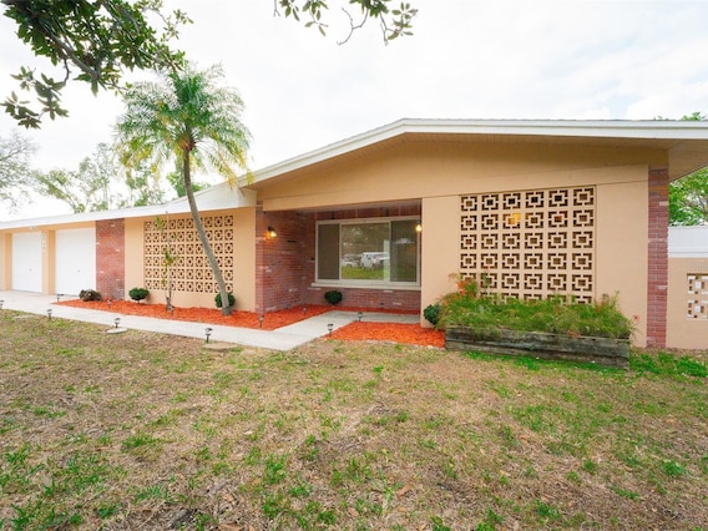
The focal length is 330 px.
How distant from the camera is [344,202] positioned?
25.8ft

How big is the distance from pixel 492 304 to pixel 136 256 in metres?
10.9

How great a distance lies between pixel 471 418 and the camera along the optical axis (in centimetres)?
342

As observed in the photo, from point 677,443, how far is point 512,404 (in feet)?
4.24

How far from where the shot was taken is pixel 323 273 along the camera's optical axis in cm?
1076

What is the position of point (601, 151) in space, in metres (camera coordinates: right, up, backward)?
(4.34, 2.01, -6.10)

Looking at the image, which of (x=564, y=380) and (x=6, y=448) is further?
(x=564, y=380)

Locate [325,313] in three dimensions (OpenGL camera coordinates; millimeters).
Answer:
(-840, -1387, -9514)

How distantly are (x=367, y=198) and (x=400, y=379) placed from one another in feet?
14.4

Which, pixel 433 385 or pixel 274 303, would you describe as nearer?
pixel 433 385

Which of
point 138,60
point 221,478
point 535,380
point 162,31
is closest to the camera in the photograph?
point 221,478

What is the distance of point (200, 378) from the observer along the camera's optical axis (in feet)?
14.4

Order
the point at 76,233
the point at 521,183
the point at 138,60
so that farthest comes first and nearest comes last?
the point at 76,233 → the point at 521,183 → the point at 138,60

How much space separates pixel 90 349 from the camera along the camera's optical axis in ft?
18.2

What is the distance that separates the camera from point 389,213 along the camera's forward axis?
9933 millimetres

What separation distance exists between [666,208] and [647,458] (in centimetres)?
473

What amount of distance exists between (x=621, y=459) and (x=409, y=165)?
234 inches

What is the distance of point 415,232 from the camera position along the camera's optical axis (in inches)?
382

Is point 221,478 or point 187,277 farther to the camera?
point 187,277

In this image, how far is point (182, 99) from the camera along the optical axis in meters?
7.04

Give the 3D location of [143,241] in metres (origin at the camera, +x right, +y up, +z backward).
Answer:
(-6.98, 0.80, -10.60)

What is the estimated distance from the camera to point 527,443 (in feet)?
9.83

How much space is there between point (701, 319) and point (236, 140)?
9.51 meters
